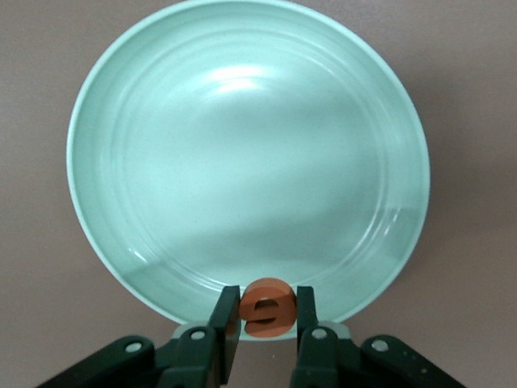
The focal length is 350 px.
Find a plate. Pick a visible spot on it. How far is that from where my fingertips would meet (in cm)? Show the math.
Where the fingertips would meet: pixel (267, 306), depth ~ 16.4 cm
Plate: pixel (246, 143), depth ~ 20.0 cm
Ahead = object depth - fingertip depth = 20.0 - 16.4 = 3.6 cm
Right of the fingertips ~ -1.4 cm
Down from the fingertips ~ -7.9 cm
Total distance = sqrt(ahead**2 + right**2 + down**2) = sqrt(3.6**2 + (-1.4)**2 + (-7.9)**2) = 8.8 cm
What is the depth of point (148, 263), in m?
0.215
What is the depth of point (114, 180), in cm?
20.2
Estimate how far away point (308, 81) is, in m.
0.187
